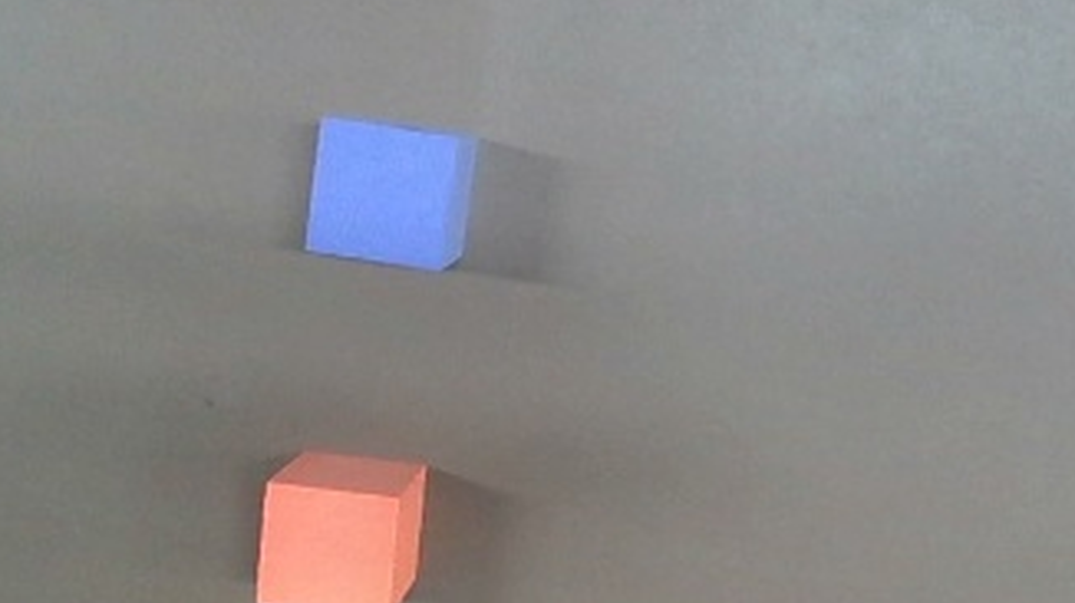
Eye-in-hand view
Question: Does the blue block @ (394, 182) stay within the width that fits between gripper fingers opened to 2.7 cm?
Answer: No

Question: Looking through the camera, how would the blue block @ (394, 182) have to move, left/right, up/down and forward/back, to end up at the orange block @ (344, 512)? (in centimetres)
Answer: left by 3.0, down by 14.9, forward by 2.7

